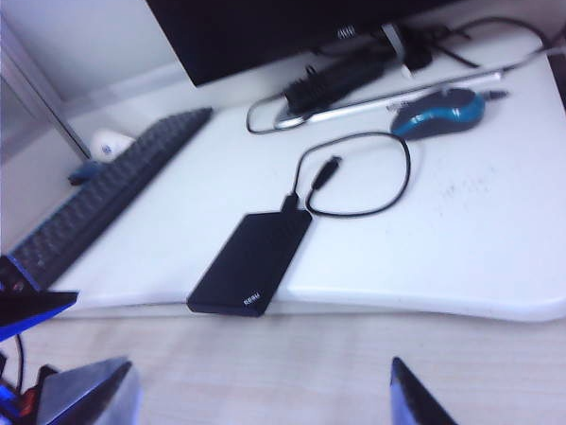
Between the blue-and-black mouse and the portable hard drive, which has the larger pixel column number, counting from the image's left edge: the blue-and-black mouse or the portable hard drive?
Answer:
The blue-and-black mouse.
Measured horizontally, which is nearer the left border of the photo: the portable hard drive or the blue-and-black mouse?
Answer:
The portable hard drive.
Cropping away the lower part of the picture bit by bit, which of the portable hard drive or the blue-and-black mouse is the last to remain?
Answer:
The blue-and-black mouse.
